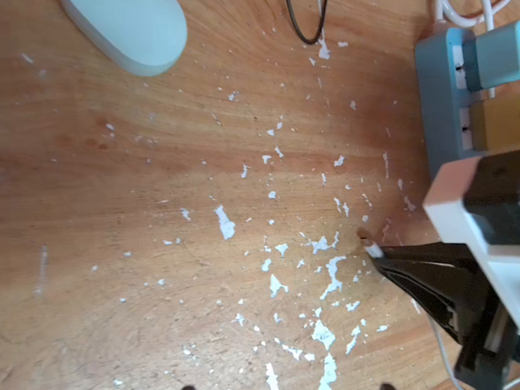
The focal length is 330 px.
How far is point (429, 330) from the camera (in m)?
0.318
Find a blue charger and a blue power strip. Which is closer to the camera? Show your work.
Blue charger: at (500, 58), depth ≈ 26.4 cm
Blue power strip: at (438, 96), depth ≈ 29.2 cm
Compare the depths: 26.4 < 29.2
Answer: blue charger
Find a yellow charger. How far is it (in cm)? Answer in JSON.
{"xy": [504, 128], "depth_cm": 27.4}
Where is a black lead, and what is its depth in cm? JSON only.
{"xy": [289, 5], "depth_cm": 21.8}
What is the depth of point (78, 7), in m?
0.142
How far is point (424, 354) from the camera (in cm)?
31.6
